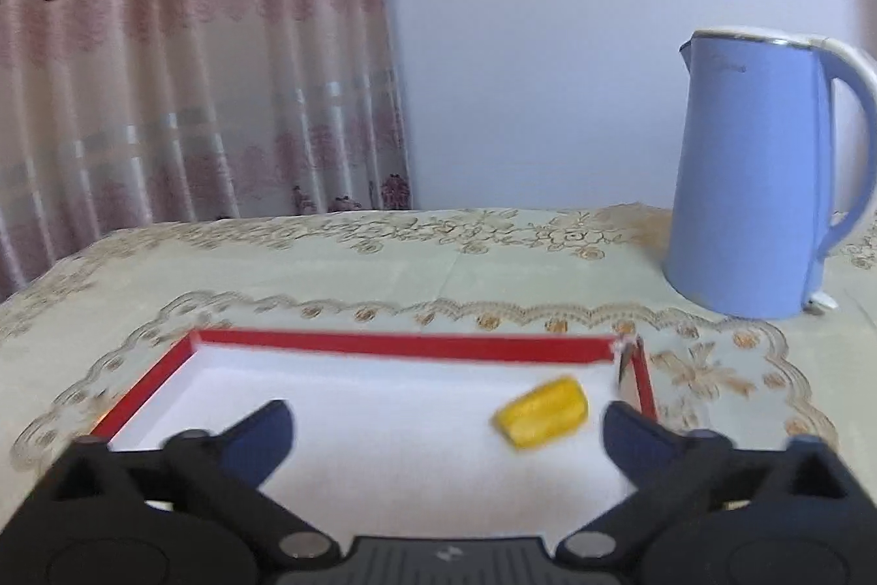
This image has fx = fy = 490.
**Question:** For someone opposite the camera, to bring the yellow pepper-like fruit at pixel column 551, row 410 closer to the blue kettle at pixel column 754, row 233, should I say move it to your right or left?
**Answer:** left

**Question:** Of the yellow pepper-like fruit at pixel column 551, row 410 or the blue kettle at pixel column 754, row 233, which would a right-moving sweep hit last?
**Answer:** the blue kettle

